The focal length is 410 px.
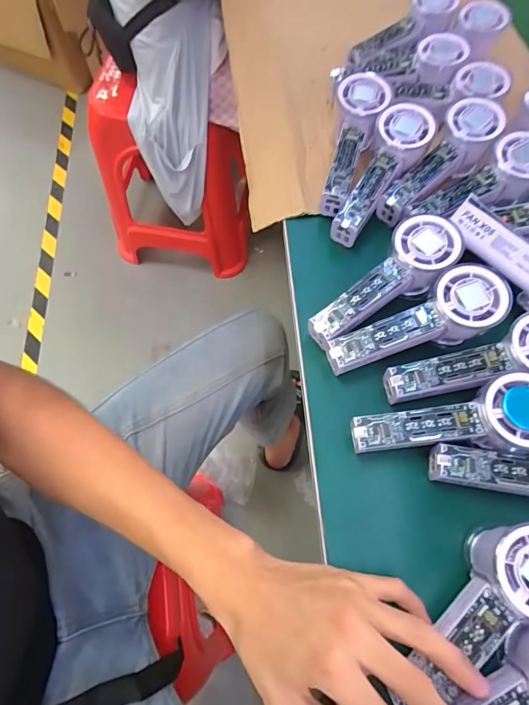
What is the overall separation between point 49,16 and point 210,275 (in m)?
1.126

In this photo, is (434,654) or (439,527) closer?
(434,654)

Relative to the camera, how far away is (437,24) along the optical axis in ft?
1.611

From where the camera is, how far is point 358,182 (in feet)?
1.317

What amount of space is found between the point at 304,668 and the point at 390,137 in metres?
0.440

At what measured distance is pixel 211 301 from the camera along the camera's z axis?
1.327 m

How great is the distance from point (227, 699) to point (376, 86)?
108.1cm

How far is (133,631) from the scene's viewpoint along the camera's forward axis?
44.0 centimetres

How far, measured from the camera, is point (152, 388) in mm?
543

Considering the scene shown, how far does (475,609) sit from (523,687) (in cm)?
4.3

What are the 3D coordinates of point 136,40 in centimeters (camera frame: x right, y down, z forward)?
(-25.4, -62.0, 81.2)

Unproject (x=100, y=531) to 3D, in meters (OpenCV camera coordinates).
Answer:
(-0.177, 0.194, 0.443)

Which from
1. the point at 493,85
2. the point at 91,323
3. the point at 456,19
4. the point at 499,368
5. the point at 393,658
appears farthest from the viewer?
the point at 91,323

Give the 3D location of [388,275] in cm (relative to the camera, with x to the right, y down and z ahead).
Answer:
(10.7, -6.6, 35.1)

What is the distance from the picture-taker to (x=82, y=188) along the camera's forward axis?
145.4cm

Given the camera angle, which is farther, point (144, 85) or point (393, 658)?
point (144, 85)

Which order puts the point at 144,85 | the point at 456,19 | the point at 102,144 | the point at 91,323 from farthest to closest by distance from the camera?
1. the point at 91,323
2. the point at 102,144
3. the point at 144,85
4. the point at 456,19

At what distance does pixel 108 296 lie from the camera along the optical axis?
1359mm

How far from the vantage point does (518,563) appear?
254mm

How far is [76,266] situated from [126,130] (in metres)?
0.575

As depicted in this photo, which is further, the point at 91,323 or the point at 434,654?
the point at 91,323

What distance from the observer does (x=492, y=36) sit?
474mm

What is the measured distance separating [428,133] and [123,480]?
1.366 feet
